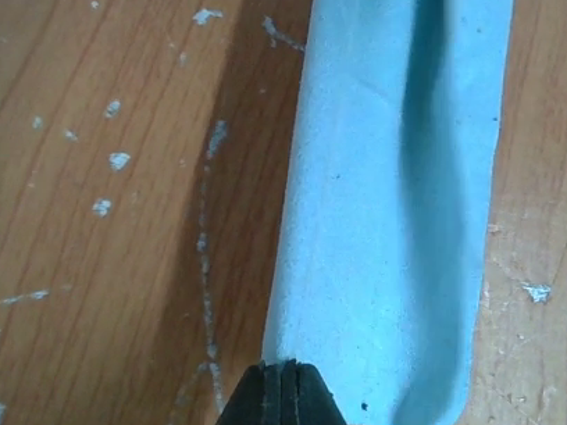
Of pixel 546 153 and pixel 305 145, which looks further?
pixel 546 153

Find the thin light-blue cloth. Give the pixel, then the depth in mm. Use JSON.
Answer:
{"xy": [395, 171], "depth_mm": 134}

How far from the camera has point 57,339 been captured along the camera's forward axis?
12.3cm

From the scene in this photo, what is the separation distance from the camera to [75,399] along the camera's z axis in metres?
0.121

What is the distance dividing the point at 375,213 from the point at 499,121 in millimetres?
47

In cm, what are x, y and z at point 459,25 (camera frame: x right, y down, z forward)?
(4.7, -5.0, 14.4)

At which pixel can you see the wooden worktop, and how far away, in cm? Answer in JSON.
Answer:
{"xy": [70, 284], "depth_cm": 12.6}

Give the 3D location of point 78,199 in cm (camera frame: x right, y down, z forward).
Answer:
(-4.9, -0.3, 13.0)

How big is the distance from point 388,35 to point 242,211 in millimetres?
57

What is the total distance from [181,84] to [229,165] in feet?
0.083

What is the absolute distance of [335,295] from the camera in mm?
122

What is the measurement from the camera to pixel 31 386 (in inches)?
4.74

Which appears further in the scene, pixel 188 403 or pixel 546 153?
pixel 546 153

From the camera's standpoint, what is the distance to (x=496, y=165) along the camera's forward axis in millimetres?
146

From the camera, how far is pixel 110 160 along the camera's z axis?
0.436 feet

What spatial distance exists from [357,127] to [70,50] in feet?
0.249

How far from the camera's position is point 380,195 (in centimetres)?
13.2

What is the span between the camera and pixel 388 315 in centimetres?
12.9
